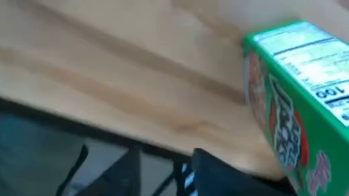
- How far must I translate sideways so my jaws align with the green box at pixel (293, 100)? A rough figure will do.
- 7 centimeters right.
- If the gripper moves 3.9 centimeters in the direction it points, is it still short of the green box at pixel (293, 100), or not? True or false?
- False.
